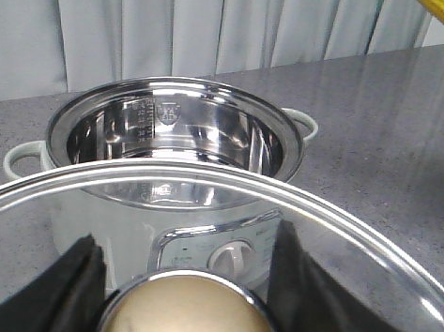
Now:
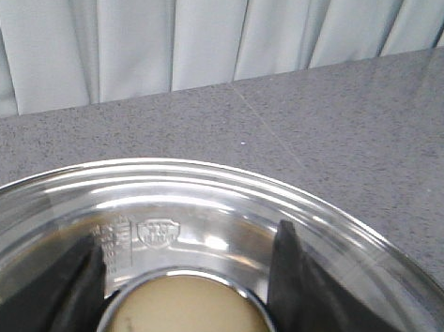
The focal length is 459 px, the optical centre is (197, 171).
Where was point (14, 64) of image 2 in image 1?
[68, 53]
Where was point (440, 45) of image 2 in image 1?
[370, 52]
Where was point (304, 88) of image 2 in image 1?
[266, 77]
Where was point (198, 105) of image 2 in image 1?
hidden
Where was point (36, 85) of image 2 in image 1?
[80, 70]
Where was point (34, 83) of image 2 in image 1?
[79, 67]
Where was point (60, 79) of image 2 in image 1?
[96, 66]
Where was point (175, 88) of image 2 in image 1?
hidden
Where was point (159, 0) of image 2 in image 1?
[162, 12]
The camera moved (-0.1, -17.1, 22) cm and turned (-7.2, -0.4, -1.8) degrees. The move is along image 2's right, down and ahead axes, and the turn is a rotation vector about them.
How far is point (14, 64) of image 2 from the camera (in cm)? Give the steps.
Match in image 1: (68, 53)
Lens distortion: small
Corrected for the turn = (68, 53) rotated by (7.2, 0.4, 1.8) degrees = (71, -15)
Disparity in y = -15 − 64 = -79 px
Pixels from centre = -15 − 171 = -186 px
Depth = (focal length × move down − pixels from centre × move ahead) ÷ disparity = (459 × (-17.1) − (-186) × 22) ÷ (-79) = (-7848.9 − (-4092)) ÷ (-79) = -3756.9 ÷ (-79) = 47.6 cm
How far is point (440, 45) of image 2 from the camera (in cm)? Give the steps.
Match in image 1: (370, 52)
Lens distortion: small
Corrected for the turn = (370, 52) rotated by (7.2, 0.4, 1.8) degrees = (386, -6)
Disparity in x = 386 − 440 = -54 px
Pixels from centre = 386 − 197 = 189 px
Depth = (focal length × move right − pixels from centre × move ahead) ÷ disparity = (459 × (-0.1) − 189 × 22) ÷ (-54) = (-45.9 − 4158) ÷ (-54) = -4203.9 ÷ (-54) = 77.8 cm
